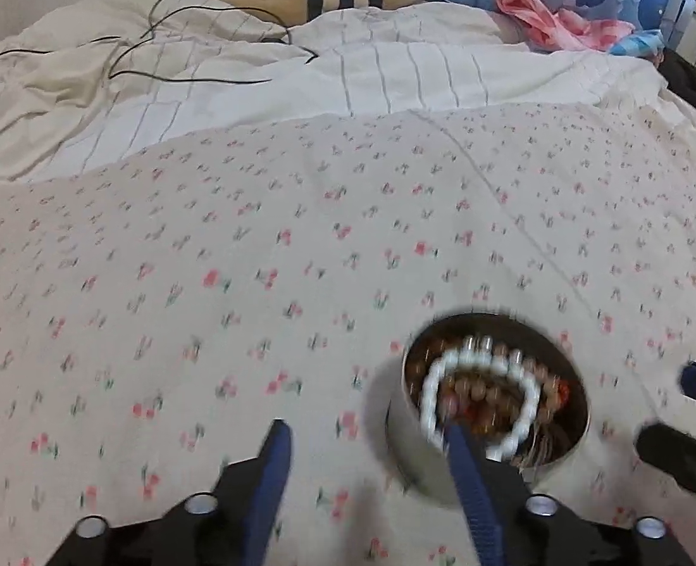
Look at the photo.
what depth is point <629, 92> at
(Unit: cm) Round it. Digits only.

58

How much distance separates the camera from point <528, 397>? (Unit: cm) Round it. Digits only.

17

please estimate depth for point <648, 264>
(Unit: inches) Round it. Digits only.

11

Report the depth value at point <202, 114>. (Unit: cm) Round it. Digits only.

45

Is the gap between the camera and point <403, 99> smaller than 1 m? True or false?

True

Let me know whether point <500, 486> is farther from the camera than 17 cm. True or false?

False

